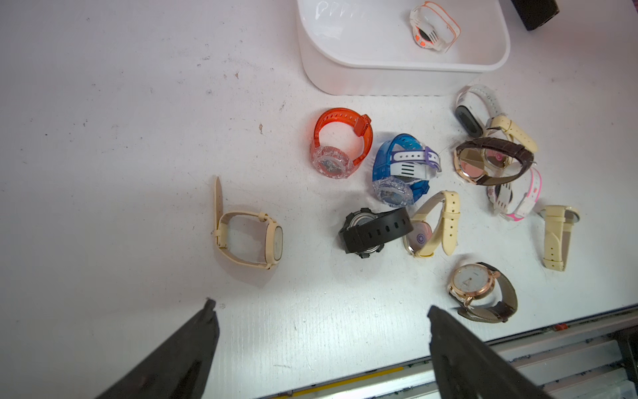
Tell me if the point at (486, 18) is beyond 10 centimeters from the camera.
yes

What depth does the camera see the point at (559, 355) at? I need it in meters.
0.260 meters

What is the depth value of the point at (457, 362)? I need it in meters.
0.076 meters

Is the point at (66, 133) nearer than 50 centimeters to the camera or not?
yes

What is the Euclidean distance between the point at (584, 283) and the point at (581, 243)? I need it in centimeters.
5.0 centimeters

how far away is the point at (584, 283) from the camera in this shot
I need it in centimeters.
29.0 centimeters

